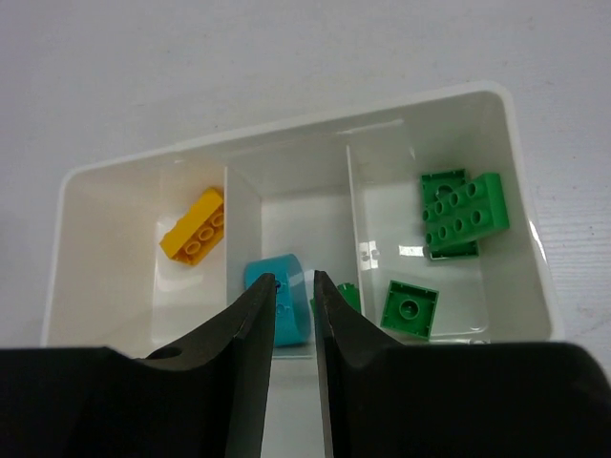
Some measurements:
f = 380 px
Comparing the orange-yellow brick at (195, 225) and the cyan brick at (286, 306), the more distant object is the orange-yellow brick.
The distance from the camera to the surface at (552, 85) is 282 mm.
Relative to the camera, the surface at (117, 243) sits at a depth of 303 mm.
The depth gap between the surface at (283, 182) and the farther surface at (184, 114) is 76 mm.
